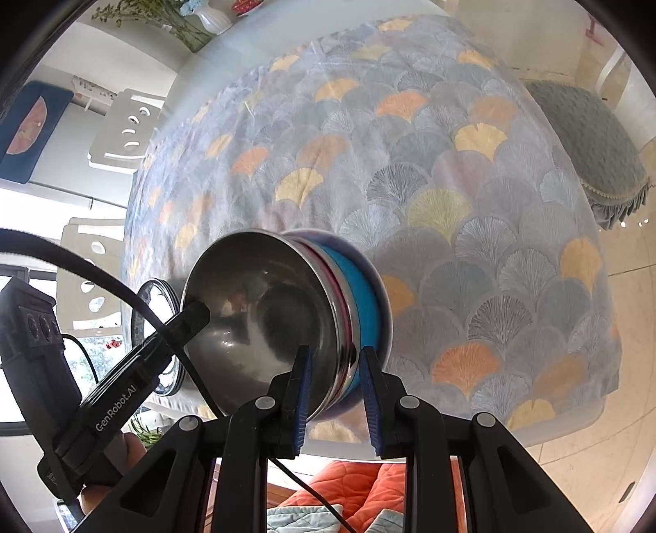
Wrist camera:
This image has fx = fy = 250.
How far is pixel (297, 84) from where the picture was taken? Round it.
Depth: 10 in.
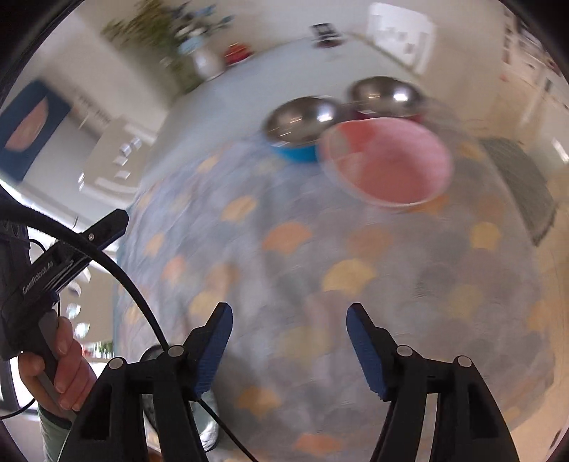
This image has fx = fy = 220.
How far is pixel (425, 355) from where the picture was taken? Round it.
Depth: 7 in.
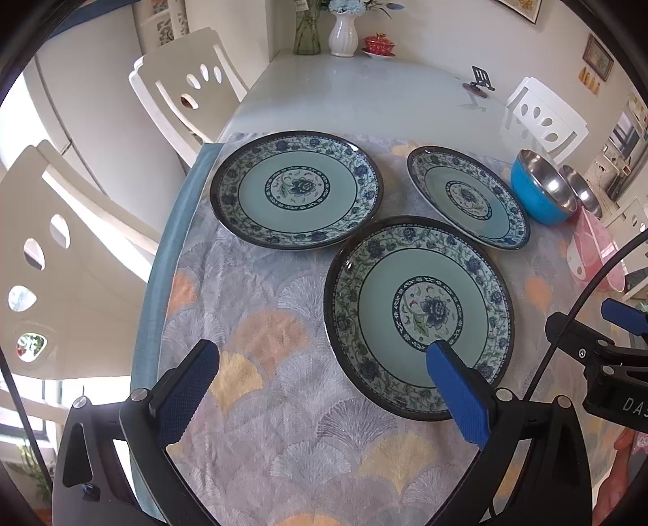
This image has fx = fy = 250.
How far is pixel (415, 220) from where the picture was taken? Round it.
Depth: 9 in.
